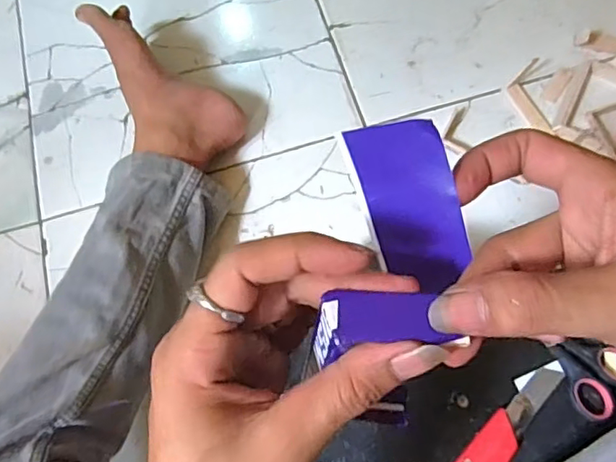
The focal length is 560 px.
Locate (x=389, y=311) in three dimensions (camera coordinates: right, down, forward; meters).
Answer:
(0.030, 0.029, 0.208)

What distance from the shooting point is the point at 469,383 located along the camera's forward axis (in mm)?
442

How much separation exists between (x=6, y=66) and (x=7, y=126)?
0.09 m

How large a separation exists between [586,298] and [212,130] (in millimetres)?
488

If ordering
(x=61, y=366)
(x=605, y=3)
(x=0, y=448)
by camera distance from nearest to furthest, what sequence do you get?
1. (x=0, y=448)
2. (x=61, y=366)
3. (x=605, y=3)

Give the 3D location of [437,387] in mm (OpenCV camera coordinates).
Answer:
(100, 118, 444)

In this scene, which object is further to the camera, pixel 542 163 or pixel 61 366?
pixel 61 366

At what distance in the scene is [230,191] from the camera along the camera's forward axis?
2.094 feet

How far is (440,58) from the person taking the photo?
683 millimetres

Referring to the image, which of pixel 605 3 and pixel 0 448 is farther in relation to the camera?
pixel 605 3

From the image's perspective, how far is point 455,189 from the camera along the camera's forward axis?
0.749 feet

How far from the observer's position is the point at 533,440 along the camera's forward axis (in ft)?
1.42

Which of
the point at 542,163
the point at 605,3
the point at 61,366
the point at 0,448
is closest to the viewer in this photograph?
the point at 542,163

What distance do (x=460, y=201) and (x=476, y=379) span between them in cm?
25.5

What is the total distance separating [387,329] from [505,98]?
0.54 metres

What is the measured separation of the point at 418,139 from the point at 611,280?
0.278 ft

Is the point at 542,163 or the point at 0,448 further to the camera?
the point at 0,448

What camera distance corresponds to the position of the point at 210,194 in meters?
0.59

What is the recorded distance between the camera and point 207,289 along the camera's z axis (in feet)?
0.67

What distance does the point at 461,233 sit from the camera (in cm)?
23.6

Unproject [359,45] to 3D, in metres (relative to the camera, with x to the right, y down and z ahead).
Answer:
(0.066, -0.239, 0.694)

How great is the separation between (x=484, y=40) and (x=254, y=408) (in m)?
0.62

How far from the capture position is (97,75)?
701mm
